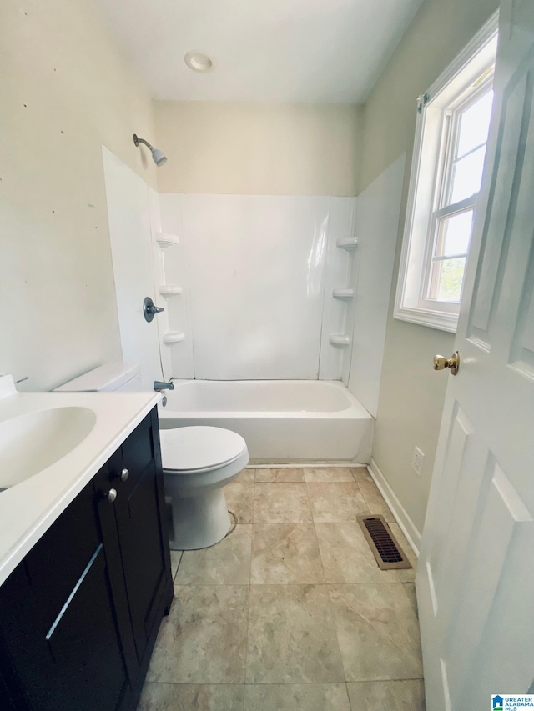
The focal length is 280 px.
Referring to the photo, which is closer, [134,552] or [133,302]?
[134,552]

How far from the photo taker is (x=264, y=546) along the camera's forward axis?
1.33 metres

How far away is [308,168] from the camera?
2.16 m

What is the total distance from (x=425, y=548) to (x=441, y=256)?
1.22 m

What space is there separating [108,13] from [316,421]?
7.84ft

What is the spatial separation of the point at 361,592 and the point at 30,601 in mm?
1200

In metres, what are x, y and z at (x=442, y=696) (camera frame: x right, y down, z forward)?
(0.44, 0.85, 0.70)

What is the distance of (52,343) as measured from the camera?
1.08 m

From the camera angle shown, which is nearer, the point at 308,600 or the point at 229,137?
the point at 308,600

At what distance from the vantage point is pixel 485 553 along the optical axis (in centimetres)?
56

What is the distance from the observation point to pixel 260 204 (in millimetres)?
2221

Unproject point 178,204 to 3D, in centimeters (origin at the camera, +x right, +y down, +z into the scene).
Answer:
(-70, -118, 220)

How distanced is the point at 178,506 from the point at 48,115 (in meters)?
1.67

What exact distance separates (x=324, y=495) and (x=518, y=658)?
1293 mm

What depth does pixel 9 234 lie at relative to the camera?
2.94 ft

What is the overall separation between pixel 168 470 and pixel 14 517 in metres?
0.75

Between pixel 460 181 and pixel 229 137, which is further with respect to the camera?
pixel 229 137

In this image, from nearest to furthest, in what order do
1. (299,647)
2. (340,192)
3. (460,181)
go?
(299,647) < (460,181) < (340,192)

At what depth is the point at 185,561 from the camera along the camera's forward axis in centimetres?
127

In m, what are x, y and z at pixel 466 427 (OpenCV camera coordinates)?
(0.51, 0.18, 0.72)

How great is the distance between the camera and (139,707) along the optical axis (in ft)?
2.70

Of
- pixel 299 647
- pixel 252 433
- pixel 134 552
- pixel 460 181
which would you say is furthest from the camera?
pixel 252 433

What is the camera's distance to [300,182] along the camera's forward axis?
2.19 metres
